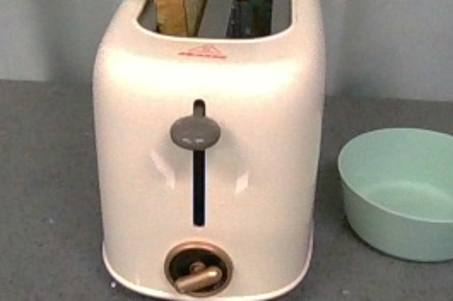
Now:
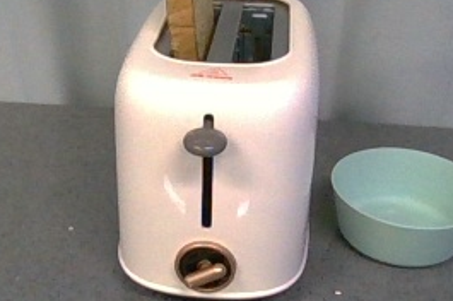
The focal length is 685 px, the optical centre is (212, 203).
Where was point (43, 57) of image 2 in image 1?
[23, 30]
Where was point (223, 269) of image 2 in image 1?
[218, 272]
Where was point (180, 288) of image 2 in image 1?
[170, 292]
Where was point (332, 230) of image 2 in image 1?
[338, 219]
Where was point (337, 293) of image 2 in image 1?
[345, 292]
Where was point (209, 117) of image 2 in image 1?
[200, 103]
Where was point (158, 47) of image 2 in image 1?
[142, 21]
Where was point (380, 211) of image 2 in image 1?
[391, 199]
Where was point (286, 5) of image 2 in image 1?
out of view
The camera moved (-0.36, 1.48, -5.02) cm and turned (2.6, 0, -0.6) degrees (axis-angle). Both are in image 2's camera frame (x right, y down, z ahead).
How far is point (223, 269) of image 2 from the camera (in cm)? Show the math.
Match in image 1: (218, 272)
Lens distortion: small
Corrected for the turn = (218, 272) rotated by (-2.6, 0, 0.6) degrees = (217, 304)
Shift in y = 304 - 269 = 35 px
Pixels from centre = 304 - 203 = 101 px
Depth = (focal length * move down - pixels from centre * move ahead) / shift = (685 * 1.48 - 101 * (-5.02)) / 35 = (1013.8 - (-507.02)) / 35 = 1520.82 / 35 = 43.5 cm
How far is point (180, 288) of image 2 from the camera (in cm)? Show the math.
Match in image 1: (170, 292)
Lens distortion: small
Corrected for the turn = (170, 292) rotated by (-2.6, 0, 0.6) degrees = (169, 323)
Shift in y = 323 - 288 = 35 px
Pixels from centre = 323 - 203 = 120 px
Depth = (focal length * move down - pixels from centre * move ahead) / shift = (685 * 1.48 - 120 * (-5.02)) / 35 = (1013.8 - (-602.4)) / 35 = 1616.2 / 35 = 46.2 cm
